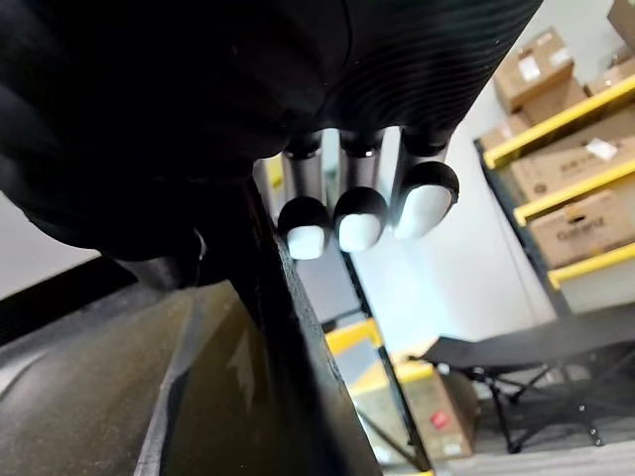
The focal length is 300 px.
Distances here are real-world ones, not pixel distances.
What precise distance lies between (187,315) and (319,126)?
67 millimetres

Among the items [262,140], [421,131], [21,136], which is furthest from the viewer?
[421,131]

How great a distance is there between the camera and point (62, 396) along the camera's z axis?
8.7 centimetres

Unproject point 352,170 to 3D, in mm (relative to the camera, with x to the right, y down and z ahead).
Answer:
(17, -32, 119)

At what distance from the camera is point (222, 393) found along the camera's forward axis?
5.6 cm

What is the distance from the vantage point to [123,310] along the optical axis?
10.5cm

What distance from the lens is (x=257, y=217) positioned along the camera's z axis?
0.07m

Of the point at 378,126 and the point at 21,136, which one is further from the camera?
the point at 378,126

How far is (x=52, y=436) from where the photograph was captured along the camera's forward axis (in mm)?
82

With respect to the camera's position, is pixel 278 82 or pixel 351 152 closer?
pixel 278 82

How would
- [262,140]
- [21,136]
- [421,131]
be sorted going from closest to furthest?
[21,136]
[262,140]
[421,131]

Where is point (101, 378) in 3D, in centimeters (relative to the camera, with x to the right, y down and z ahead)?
(-5.8, 3.5, 8.3)

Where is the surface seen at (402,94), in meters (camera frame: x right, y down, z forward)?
(0.021, -0.036, 0.068)

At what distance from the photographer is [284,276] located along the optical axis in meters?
0.07

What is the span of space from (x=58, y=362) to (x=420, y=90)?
0.14m

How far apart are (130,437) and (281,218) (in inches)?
3.12

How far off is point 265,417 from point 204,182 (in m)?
0.06

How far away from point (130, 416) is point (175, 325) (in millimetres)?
21

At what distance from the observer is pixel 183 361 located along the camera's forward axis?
66 millimetres

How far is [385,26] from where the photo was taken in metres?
0.05

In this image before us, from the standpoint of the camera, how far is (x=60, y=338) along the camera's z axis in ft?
0.39

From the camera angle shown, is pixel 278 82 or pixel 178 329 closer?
pixel 278 82
